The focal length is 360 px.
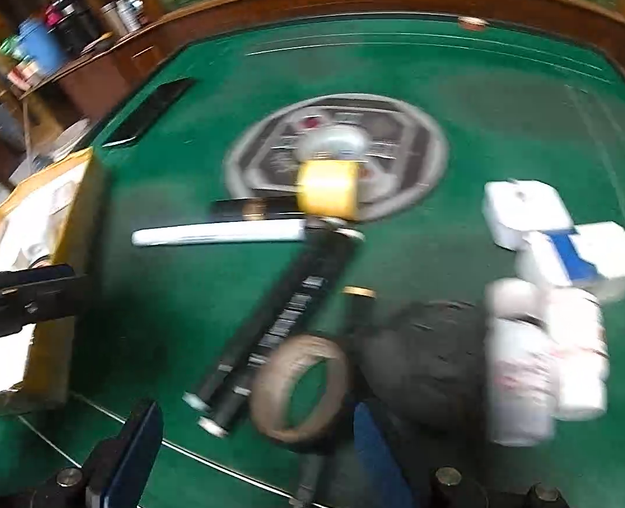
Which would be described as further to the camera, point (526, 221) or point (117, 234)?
point (117, 234)

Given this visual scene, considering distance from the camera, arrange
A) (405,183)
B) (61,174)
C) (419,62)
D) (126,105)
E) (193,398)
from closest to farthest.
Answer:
(193,398) → (405,183) → (61,174) → (419,62) → (126,105)

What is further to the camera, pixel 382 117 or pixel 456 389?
pixel 382 117

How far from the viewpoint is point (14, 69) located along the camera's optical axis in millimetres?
1289

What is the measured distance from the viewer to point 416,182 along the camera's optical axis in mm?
267

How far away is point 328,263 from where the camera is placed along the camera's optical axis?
0.220 metres

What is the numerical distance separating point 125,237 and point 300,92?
25.2 centimetres

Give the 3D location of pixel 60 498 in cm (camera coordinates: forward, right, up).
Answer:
(5.0, -5.3, -5.2)

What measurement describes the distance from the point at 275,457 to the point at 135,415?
0.106 meters

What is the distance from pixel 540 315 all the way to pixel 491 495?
12.3cm

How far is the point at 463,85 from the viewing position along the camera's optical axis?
0.350 metres

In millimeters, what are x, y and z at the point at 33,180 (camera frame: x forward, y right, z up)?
(346, -341, 109)

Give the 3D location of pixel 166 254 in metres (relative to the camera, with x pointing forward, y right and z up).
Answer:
(0.274, -0.117, 0.002)

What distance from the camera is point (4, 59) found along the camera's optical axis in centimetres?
124.0

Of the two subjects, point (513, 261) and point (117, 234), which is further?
point (117, 234)

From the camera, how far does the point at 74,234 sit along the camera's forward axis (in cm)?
26.6

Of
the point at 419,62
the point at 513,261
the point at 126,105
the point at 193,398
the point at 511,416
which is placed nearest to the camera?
the point at 511,416

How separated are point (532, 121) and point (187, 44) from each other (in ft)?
2.177

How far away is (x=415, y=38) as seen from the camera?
44.9 cm

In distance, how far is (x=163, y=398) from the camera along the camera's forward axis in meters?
0.198

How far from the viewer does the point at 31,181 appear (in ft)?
1.131

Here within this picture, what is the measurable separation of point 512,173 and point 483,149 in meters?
0.036
